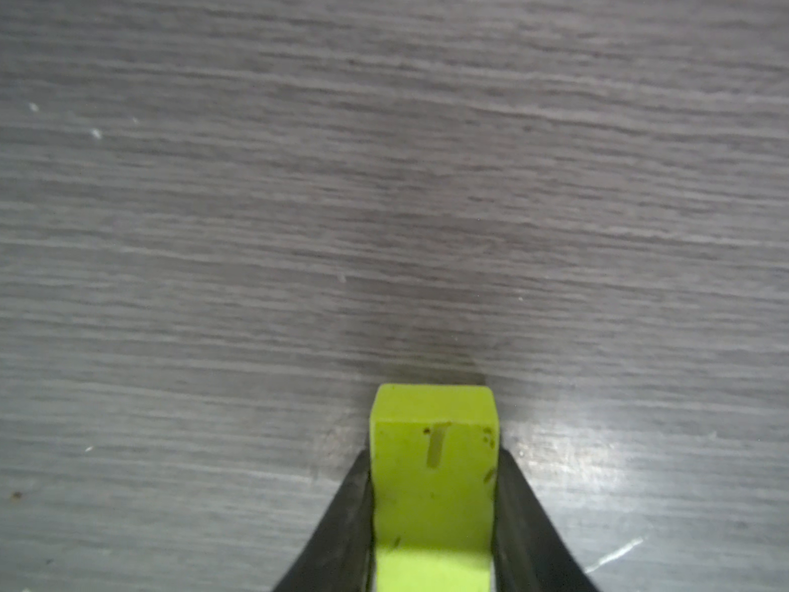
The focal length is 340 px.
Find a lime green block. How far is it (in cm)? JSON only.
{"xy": [433, 423], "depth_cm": 7.3}
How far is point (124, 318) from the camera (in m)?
0.087
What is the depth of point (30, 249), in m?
0.084
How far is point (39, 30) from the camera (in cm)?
7.4
